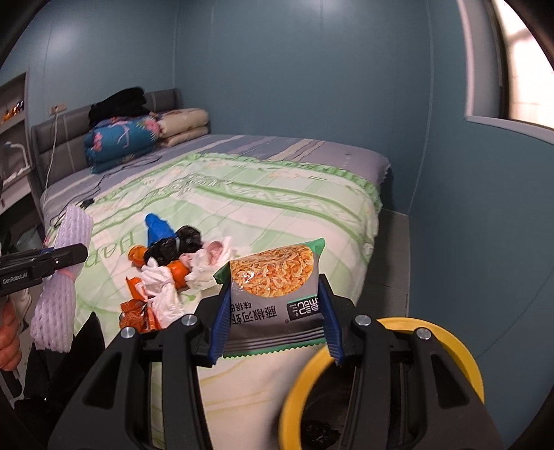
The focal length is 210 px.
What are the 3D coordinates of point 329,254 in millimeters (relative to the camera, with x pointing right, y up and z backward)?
(101, -57, -399)

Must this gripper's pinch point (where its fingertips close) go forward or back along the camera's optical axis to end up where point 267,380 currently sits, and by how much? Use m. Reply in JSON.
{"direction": "forward", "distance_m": 0.082}

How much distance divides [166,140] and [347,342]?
2.043 meters

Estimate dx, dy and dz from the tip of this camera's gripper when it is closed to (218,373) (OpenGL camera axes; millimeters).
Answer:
(-73, -145, -78)

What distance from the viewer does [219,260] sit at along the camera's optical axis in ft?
1.181

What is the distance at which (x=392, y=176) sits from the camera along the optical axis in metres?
1.474

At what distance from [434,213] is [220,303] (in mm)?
1118

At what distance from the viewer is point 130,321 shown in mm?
203

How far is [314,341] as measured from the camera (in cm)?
9.6

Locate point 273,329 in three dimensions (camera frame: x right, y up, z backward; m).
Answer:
(-0.002, -0.052, -0.097)

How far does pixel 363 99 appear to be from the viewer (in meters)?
1.297

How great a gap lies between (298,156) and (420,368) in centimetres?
116.7

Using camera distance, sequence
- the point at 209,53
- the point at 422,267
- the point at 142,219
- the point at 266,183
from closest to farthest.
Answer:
the point at 142,219 < the point at 266,183 < the point at 422,267 < the point at 209,53

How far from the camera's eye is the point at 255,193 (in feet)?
2.085

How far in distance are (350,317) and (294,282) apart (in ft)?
0.115

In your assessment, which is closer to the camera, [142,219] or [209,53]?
[142,219]

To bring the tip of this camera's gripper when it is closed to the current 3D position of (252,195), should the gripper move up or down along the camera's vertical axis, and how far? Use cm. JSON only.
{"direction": "up", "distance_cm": 12.4}

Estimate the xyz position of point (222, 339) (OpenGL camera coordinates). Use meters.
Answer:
(-0.024, -0.050, -0.081)

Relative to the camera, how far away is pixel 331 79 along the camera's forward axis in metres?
1.325

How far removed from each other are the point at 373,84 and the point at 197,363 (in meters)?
1.733

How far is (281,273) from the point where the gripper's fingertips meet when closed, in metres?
0.024

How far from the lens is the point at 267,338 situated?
0.098m

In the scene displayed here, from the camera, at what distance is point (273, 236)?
44.3 cm

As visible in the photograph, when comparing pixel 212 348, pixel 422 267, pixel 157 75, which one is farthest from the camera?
pixel 157 75

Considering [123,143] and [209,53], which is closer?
[123,143]

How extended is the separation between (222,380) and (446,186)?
1.039 metres

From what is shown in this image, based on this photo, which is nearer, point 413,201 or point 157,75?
point 413,201
